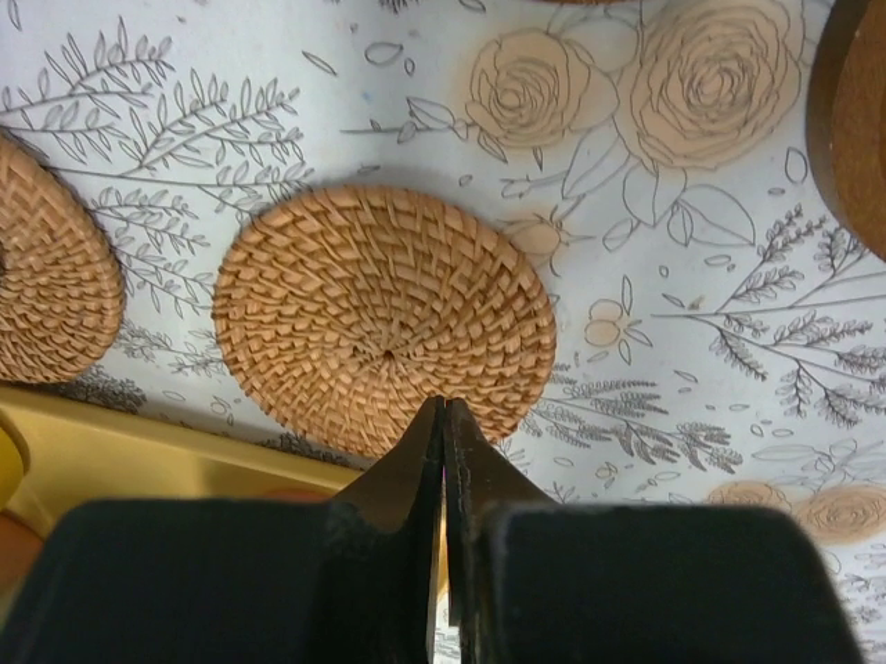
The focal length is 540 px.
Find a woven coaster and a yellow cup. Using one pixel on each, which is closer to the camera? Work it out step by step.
Woven coaster: at (367, 300), depth ~ 15.7 cm
Yellow cup: at (10, 459), depth ~ 21.4 cm
Comparison: 15.7 < 21.4
Closer to the camera: woven coaster
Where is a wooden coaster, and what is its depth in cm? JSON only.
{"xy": [847, 86], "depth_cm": 10.8}
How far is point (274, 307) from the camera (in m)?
0.163
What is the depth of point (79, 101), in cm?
13.4
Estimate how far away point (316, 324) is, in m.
0.164
